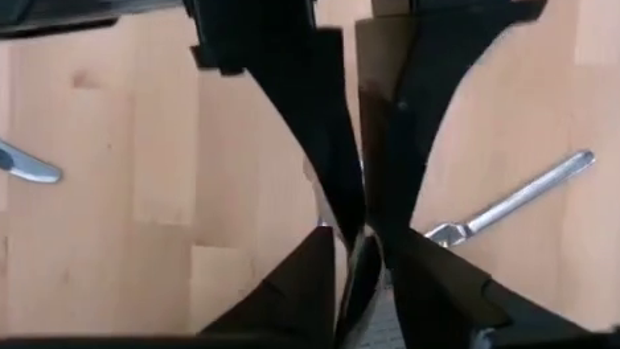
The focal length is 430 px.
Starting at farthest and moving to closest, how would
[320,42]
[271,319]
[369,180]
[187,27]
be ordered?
[187,27], [369,180], [320,42], [271,319]

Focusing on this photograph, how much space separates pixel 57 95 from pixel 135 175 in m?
0.082

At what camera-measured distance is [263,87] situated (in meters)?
0.094

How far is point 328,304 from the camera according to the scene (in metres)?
0.082

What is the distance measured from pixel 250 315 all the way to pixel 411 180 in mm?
64

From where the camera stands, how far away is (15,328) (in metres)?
0.332

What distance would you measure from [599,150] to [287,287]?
0.337m

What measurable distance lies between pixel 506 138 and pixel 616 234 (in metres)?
0.115

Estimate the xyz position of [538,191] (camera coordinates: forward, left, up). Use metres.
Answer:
(0.321, -0.174, -0.012)

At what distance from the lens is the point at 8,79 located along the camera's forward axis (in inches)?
12.71

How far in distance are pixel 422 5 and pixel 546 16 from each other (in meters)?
0.286

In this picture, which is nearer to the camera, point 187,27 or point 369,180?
point 369,180

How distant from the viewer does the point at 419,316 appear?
83mm

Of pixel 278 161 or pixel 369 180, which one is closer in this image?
pixel 369 180

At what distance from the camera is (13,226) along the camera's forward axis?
1.077 feet

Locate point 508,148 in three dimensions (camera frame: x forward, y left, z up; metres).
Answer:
(0.321, -0.150, 0.020)

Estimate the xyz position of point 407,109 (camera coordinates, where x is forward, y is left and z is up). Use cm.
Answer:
(10.3, -2.4, 1.6)

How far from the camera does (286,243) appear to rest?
327mm

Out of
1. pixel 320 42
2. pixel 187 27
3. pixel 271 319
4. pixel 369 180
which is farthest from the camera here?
pixel 187 27

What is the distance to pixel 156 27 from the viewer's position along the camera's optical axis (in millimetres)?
320

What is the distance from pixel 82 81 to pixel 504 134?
1.043ft

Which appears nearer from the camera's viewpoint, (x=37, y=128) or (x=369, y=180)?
(x=369, y=180)

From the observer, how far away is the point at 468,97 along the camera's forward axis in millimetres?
320
